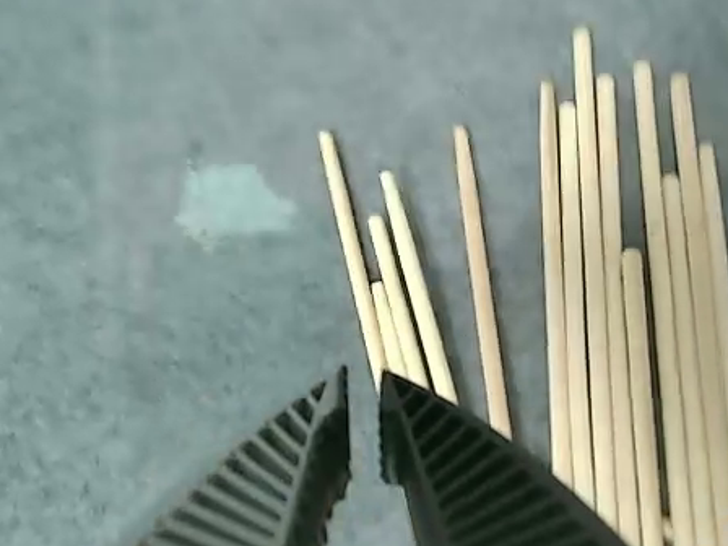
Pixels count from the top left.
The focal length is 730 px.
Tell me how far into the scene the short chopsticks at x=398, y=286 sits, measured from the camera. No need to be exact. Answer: ~9in
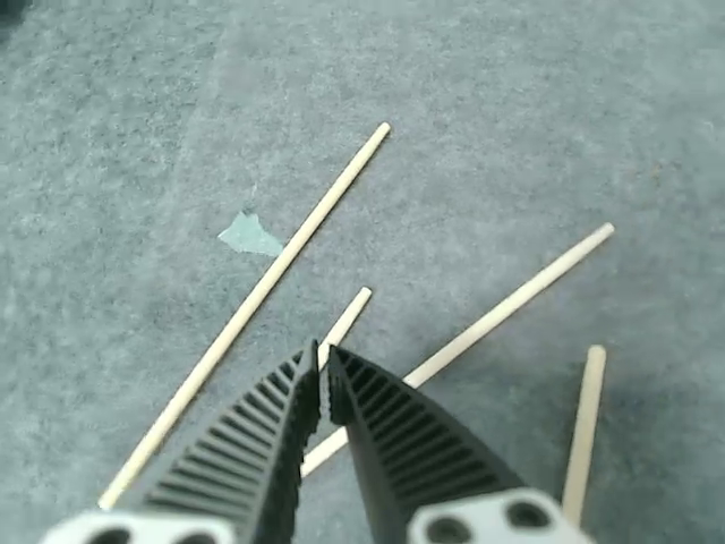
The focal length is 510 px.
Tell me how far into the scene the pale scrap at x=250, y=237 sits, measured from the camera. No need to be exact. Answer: ~9in
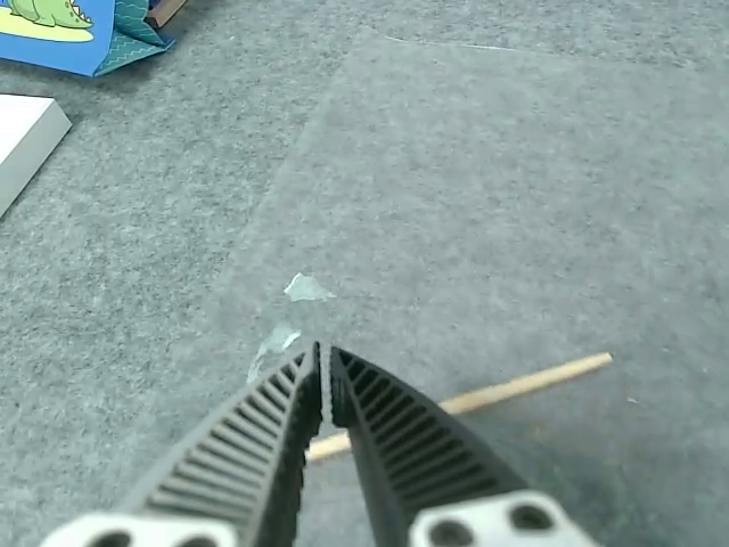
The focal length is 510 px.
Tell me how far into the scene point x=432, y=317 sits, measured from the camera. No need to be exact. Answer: ~9in
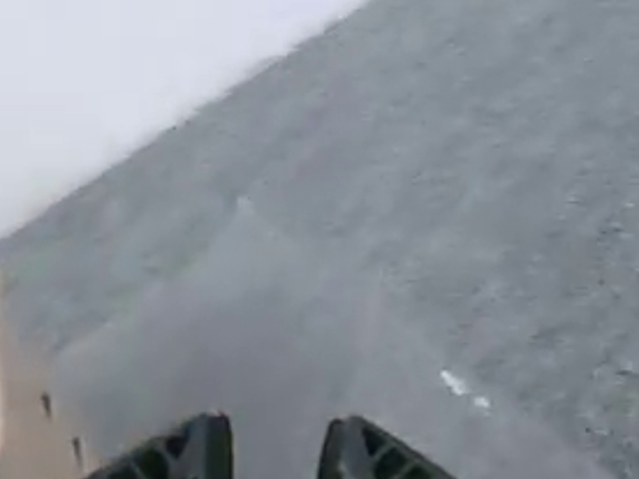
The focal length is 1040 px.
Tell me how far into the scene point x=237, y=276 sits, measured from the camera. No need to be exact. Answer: ~17in
